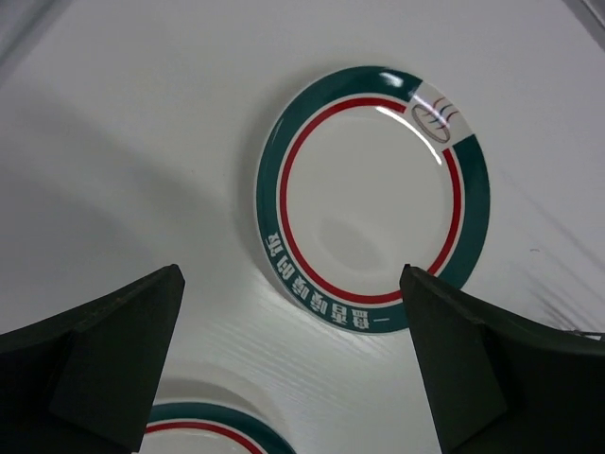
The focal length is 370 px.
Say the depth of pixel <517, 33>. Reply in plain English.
Roughly 348 millimetres from the viewpoint.

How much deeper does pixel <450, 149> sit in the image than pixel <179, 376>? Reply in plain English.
About 64 millimetres.

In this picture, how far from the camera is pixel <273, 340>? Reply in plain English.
Close to 270 millimetres.

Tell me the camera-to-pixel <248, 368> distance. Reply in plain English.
Its depth is about 263 millimetres.

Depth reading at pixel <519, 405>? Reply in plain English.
I'd estimate 69 millimetres.

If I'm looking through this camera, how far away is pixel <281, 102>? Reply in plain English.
It's roughly 272 millimetres from the lens.

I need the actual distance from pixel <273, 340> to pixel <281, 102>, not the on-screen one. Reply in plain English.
Around 174 millimetres, point to point.

